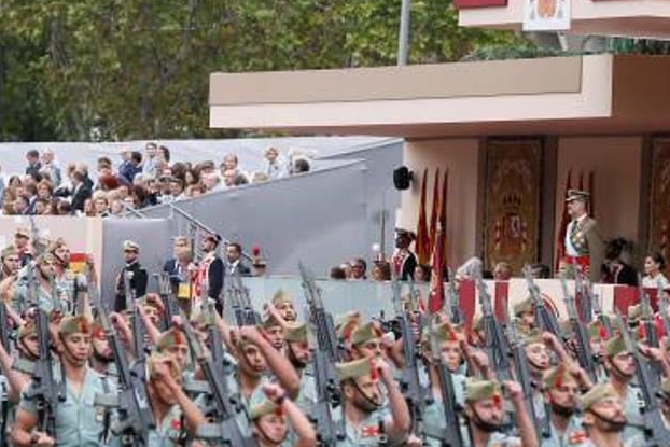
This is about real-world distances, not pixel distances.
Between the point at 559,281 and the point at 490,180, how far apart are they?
532 cm

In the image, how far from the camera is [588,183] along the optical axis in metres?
33.5

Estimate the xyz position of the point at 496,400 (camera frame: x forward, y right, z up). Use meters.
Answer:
(14.15, 0.83, -0.91)

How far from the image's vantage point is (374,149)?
4132cm

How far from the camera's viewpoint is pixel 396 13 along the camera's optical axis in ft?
177

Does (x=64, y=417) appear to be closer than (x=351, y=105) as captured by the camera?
Yes

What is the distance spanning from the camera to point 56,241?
28449 mm

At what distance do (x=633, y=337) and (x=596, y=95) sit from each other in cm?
1304

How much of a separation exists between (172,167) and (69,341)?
74.0ft

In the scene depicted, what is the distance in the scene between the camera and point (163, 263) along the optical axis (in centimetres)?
3206

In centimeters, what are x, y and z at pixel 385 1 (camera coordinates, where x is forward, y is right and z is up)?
(5389, 98, 432)

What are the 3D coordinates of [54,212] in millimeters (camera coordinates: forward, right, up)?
(35596, -3619, 139)

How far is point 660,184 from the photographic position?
32089mm

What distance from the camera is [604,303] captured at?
27.8m

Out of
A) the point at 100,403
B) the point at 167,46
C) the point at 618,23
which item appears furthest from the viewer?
the point at 167,46

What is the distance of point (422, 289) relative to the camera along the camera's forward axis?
28.5 meters

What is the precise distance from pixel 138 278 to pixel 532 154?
5891mm

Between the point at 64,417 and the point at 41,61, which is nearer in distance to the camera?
the point at 64,417

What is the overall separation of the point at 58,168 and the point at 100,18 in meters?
12.0

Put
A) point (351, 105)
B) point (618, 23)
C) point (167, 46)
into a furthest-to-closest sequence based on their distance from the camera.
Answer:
point (167, 46) → point (351, 105) → point (618, 23)

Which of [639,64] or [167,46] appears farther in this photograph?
[167,46]

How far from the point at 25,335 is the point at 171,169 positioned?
21996mm

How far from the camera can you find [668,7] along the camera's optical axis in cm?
2770
